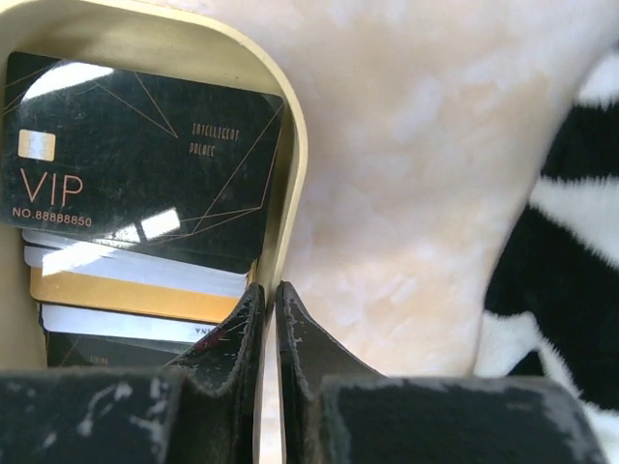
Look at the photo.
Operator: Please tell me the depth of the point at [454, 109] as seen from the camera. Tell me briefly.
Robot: Estimated at 16.5 cm.
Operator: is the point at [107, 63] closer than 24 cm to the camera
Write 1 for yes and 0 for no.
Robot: 1
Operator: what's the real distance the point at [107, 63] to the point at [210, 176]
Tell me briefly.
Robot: roughly 5.2 cm
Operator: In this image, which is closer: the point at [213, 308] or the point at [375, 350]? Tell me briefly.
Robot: The point at [213, 308] is closest.
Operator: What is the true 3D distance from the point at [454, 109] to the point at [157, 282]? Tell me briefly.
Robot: Close to 13.2 cm.
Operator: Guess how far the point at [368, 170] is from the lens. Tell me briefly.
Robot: Approximately 17.2 cm.
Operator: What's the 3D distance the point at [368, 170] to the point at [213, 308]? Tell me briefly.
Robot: Just about 8.4 cm.
